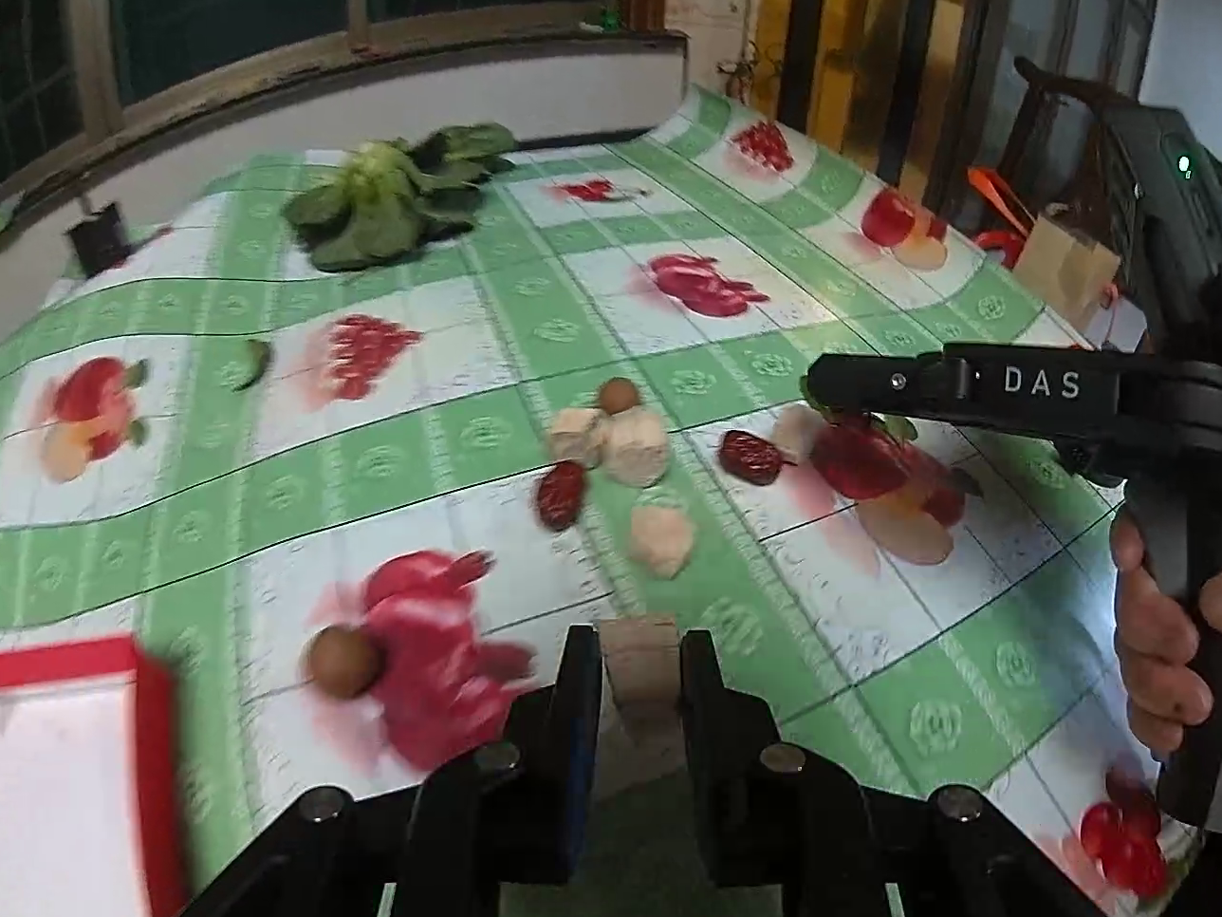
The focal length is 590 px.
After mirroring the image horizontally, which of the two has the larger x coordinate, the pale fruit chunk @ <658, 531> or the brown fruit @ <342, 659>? The brown fruit.
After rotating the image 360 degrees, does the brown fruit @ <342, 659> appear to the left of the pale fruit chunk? Yes.
